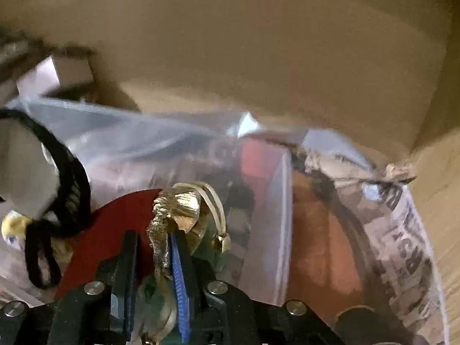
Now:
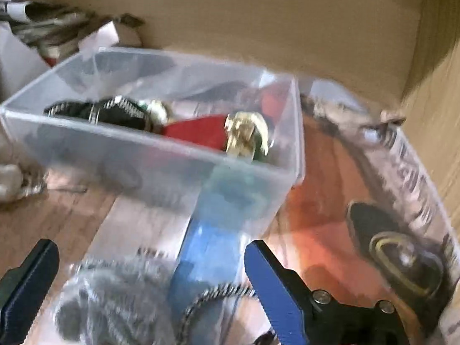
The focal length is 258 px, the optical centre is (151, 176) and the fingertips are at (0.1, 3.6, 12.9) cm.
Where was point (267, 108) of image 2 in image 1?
[250, 163]
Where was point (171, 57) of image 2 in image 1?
[119, 112]
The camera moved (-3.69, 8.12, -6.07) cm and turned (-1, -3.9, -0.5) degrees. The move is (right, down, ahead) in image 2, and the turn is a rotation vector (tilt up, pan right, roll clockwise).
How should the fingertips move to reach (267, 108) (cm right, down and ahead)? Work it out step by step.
In image 1: (250, 163)
Lens distortion: too large to triangulate
Depth by eye: about 27.7 cm
Right of the camera: about 13.9 cm
Down from the camera: about -8.1 cm
From the fingertips = (right, down, depth) - fingertips = (13.9, -8.1, 27.7) - (0.1, 3.6, 12.9) = (13.8, -11.7, 14.8) cm
If I closed now, would that point be between the fingertips? no
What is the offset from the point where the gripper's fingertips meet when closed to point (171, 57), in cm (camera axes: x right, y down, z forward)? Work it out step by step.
In image 1: (119, 112)
Lens distortion: too large to triangulate
Depth by eye: about 26.9 cm
Right of the camera: about 2.3 cm
Down from the camera: about -13.5 cm
From the fingertips = (right, down, depth) - fingertips = (2.3, -13.5, 26.9) - (0.1, 3.6, 12.9) = (2.2, -17.1, 14.0) cm
If I closed now, would that point be between the fingertips? no
